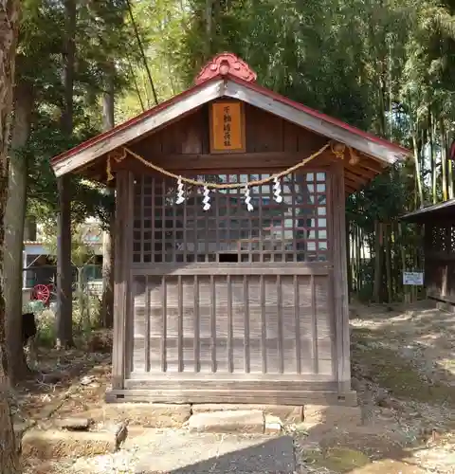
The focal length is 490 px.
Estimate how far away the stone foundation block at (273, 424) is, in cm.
487.5
